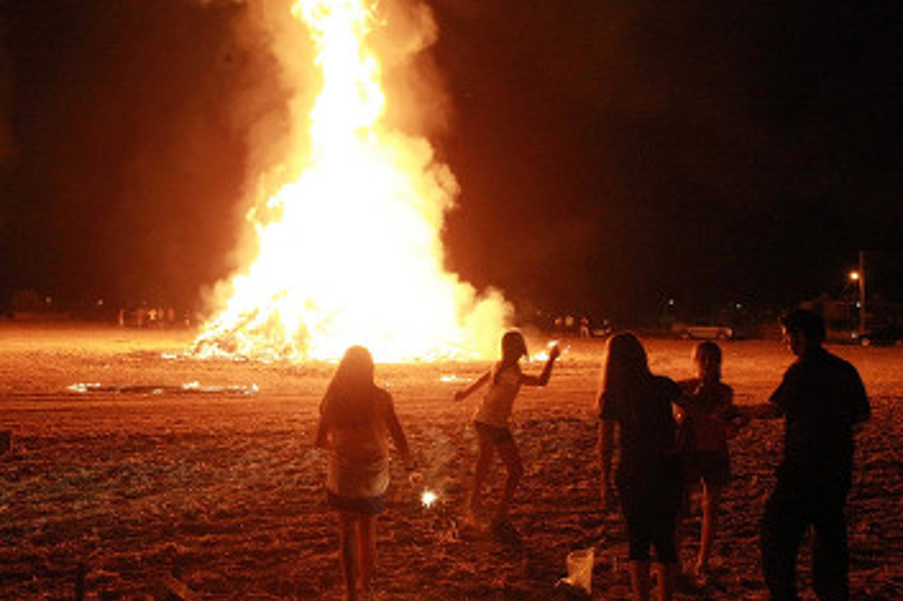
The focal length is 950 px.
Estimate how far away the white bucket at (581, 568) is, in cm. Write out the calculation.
Edge pixels: (590, 547), (586, 594)
Physical size ≈ 30.1 cm
Apparent size = √((590 - 586)² + (594 - 547)²) = 47 px
Distance from the camera = focal length · physical size / apparent size = 950 · 30.1 / 47 = 608.4 cm
